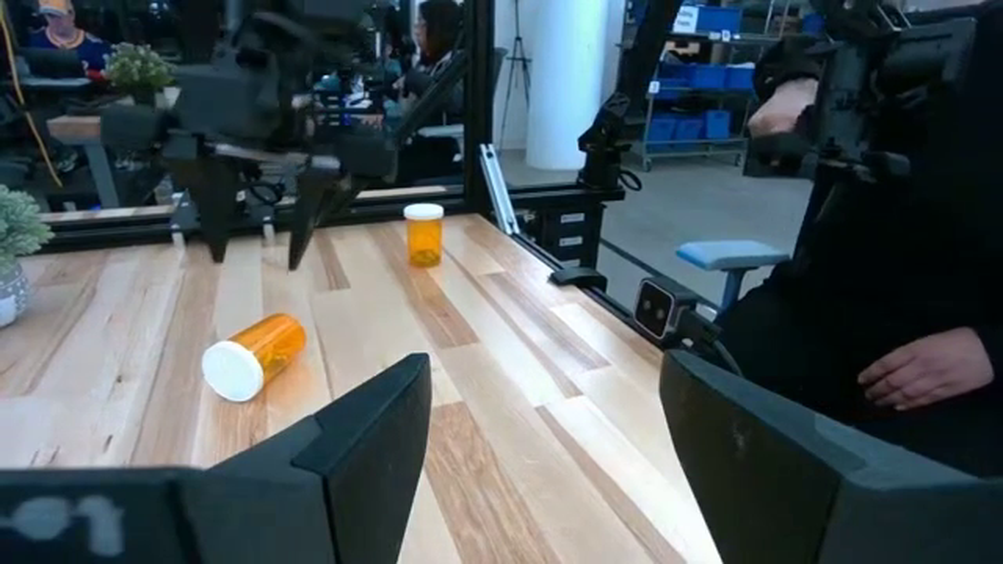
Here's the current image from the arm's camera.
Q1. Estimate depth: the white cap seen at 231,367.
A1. 14.1 inches.

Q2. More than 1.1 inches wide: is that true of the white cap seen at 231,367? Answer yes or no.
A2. yes

